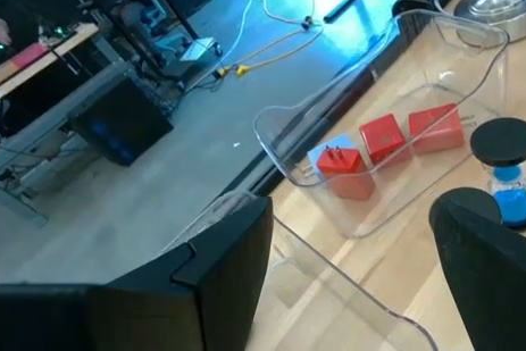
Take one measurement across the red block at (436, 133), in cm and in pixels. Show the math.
True size ≈ 5.0 cm
Edge pixels: (430, 109), (440, 149)
Size in pixels = sqrt((440 - 430)^2 + (149 - 109)^2) = 41 px
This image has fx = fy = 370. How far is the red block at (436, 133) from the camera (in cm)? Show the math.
Depth = focal length * true size / size in pixels = 370 * 5.0 / 41 = 45.1 cm
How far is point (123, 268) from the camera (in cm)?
183.2
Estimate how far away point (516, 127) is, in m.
0.28
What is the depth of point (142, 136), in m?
2.63
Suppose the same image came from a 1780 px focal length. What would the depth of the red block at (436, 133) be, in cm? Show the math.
Depth = focal length * true size / size in pixels = 1780 * 5.0 / 41 = 217.1 cm
